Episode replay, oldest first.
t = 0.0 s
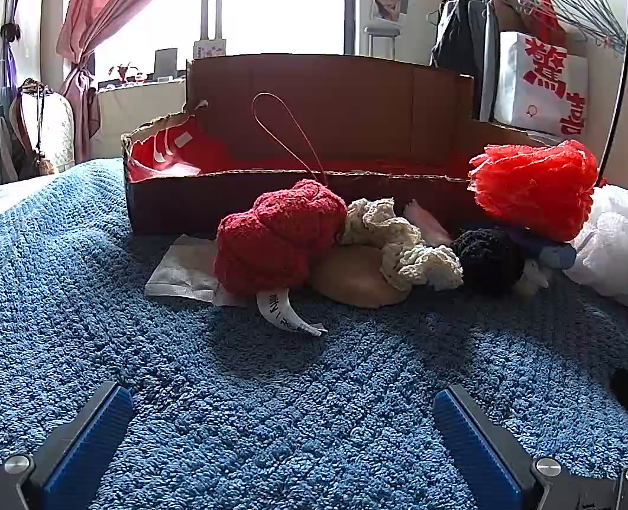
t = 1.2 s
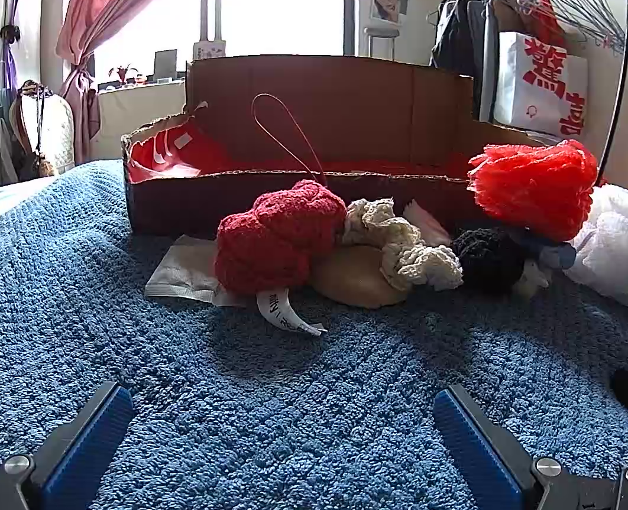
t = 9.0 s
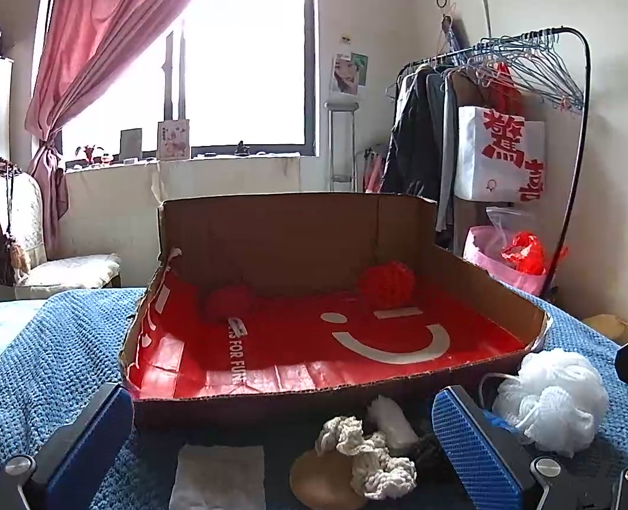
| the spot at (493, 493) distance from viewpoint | 2.5 inches |
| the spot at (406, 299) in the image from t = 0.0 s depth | 5.9 inches |
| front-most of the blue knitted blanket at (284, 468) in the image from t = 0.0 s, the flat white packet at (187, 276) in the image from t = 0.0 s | The blue knitted blanket |
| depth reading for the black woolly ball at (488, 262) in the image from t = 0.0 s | 6.0 inches |
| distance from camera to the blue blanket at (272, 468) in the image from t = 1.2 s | 3.0 inches |
